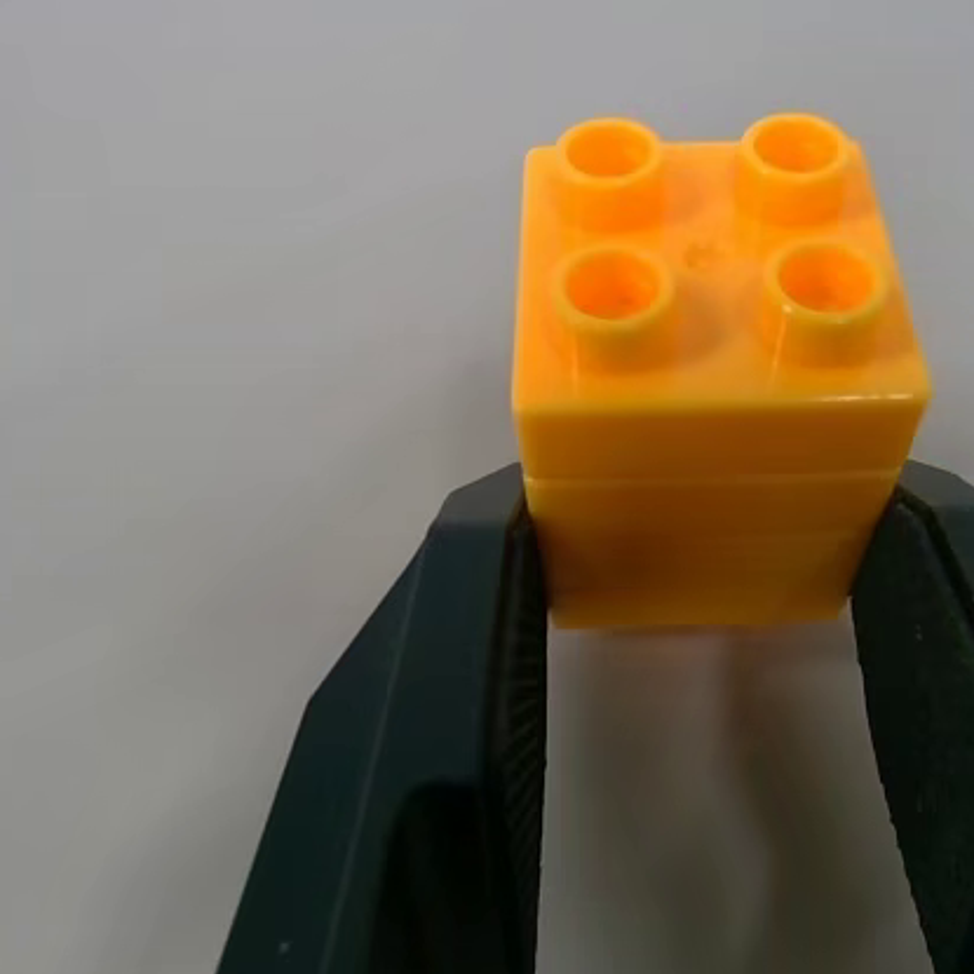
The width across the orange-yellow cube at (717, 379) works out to 3.2 cm.
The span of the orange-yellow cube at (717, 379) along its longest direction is 4.8 cm.
